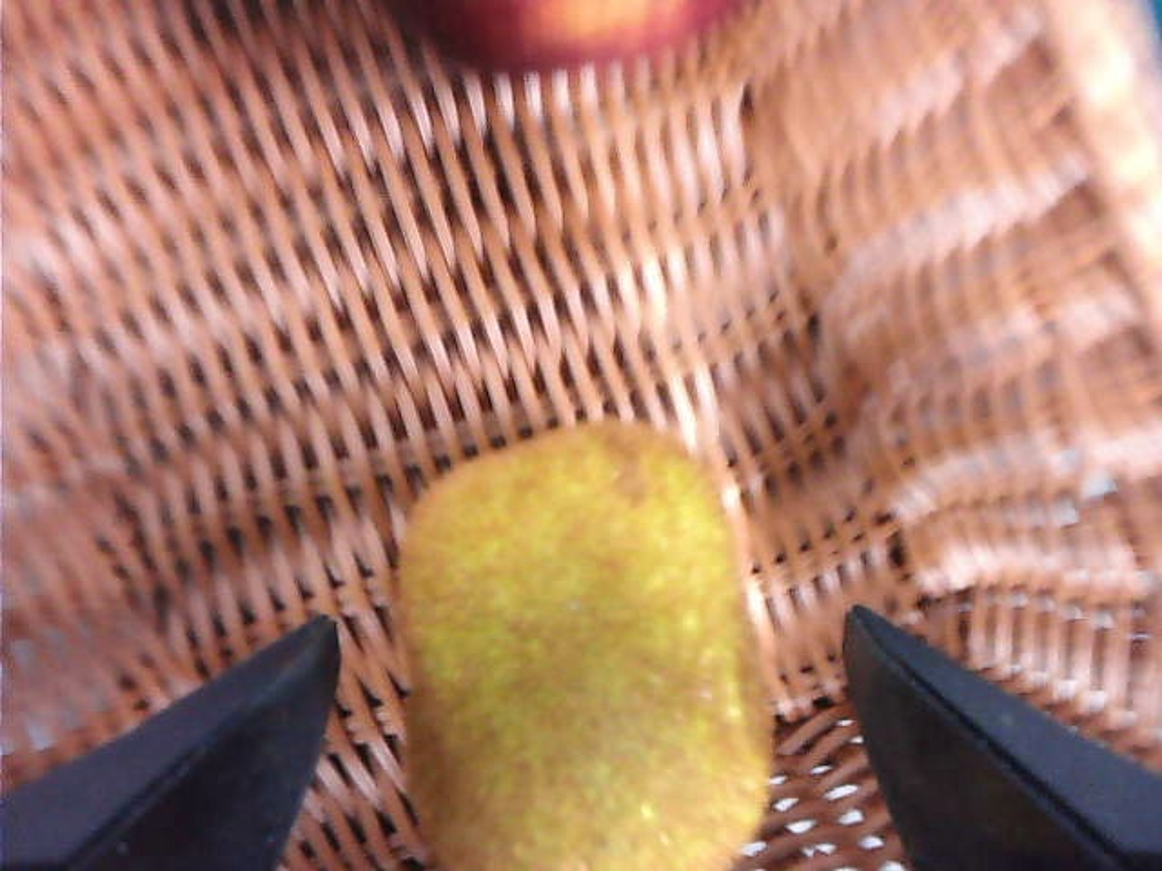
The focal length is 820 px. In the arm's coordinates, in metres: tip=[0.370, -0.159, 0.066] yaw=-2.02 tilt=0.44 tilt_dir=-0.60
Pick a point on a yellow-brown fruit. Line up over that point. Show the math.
Yellow-brown fruit: at (581, 654)
Where the gripper would land: (601, 634)
Error right in the picture ≈ -0.004 m
Error up in the picture ≈ 0.000 m
Picture right, in the arm's axes = (cos(yaw), sin(yaw)) = (cos(-2.02), sin(-2.02)) = (-0.434, -0.901)
Picture up, in the arm's axes = (-sin(yaw), cos(yaw)) = (0.901, -0.434)
Move = error right · picture right + error up · picture up = -0.004 · (-0.434, -0.901) + 0.000 · (0.901, -0.434) = (0.002, 0.004) m
New position = tip + move = (0.370, -0.159) + (0.002, 0.004) = (0.372, -0.155) m
Distance to move = √(0.002² + 0.004²) = 0.004 m
Lined up to begin with (within 0.02 m)? 0.004 < 0.02, so yes
